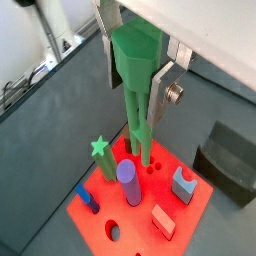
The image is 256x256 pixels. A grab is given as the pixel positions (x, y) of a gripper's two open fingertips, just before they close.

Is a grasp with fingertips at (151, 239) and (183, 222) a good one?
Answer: Yes

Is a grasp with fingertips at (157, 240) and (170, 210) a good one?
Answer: Yes

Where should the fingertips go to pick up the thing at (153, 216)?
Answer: [[156, 234], [169, 213]]

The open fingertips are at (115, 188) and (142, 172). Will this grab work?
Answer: Yes

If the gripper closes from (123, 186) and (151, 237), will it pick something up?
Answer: No

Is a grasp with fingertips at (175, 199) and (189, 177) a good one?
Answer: Yes

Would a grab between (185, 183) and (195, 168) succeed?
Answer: No

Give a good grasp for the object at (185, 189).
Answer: [[176, 199], [187, 178]]

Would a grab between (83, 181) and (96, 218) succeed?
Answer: Yes

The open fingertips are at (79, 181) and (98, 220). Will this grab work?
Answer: Yes

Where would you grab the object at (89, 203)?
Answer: [[82, 209], [94, 190]]

